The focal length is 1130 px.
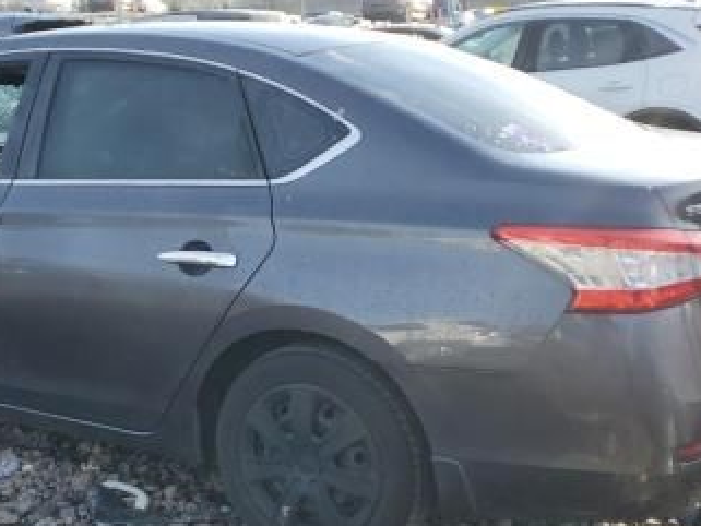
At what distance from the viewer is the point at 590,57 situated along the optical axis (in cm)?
928

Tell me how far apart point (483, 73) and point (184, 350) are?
1.43 m

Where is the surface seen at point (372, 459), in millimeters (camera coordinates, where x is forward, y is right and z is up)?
(3313, 63, -577)

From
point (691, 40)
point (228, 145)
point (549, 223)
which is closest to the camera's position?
point (549, 223)

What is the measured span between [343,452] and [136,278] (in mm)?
859

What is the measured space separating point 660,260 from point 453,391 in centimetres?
64

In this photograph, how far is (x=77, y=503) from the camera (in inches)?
154

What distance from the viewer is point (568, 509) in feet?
10.4

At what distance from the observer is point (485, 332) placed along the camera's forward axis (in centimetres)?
306

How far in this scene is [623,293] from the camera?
297 centimetres

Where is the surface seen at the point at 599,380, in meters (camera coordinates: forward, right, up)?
(2.99, 0.64, -0.31)

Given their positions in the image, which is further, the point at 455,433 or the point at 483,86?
the point at 483,86

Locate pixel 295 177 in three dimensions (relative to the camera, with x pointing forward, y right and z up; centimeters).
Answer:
(338, -16, 25)

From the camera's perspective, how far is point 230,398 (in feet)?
11.5

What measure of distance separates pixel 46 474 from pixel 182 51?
164 cm

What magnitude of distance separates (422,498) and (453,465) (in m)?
0.18

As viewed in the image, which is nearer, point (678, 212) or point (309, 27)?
point (678, 212)

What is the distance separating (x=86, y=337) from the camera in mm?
3698

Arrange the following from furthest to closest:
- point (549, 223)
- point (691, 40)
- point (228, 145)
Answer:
point (691, 40) → point (228, 145) → point (549, 223)

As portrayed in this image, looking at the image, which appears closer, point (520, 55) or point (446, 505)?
point (446, 505)

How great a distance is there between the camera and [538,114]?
147 inches

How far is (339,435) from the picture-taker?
335 centimetres

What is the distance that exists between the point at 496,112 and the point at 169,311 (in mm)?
1198
